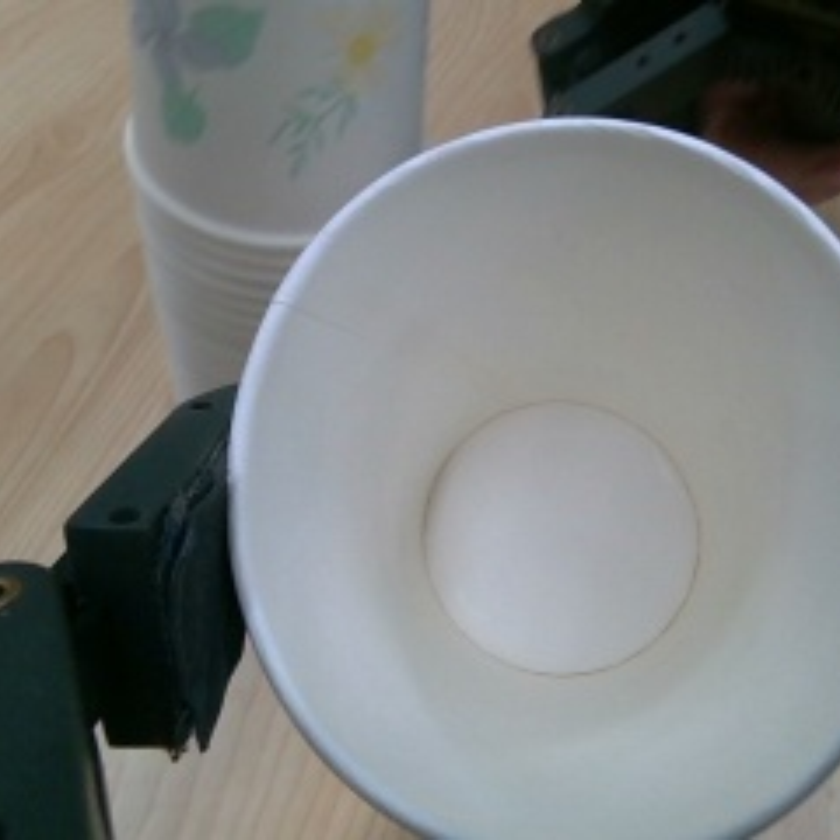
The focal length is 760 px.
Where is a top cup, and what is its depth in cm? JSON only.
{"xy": [274, 78], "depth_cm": 14.4}
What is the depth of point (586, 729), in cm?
9.1
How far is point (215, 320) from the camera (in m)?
0.197
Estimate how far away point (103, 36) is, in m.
0.351
